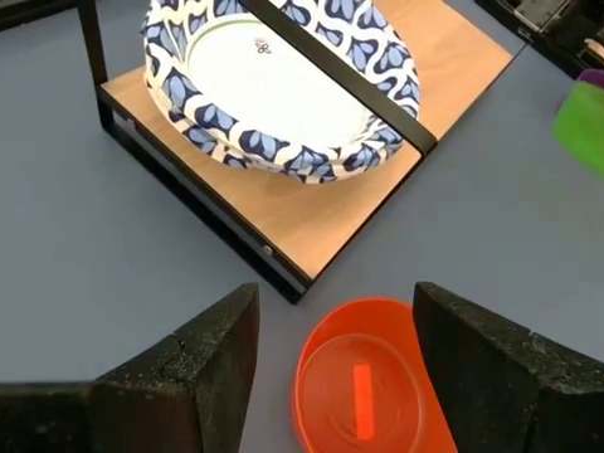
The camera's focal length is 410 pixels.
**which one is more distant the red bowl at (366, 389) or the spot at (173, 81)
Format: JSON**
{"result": "red bowl at (366, 389)"}

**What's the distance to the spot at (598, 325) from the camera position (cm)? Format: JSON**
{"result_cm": 38.7}

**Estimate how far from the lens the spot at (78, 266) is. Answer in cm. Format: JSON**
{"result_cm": 26.6}

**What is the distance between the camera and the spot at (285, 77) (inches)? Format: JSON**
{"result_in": 12.1}

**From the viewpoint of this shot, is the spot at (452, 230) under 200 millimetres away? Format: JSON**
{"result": false}

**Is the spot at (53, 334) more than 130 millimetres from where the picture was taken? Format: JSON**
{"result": true}

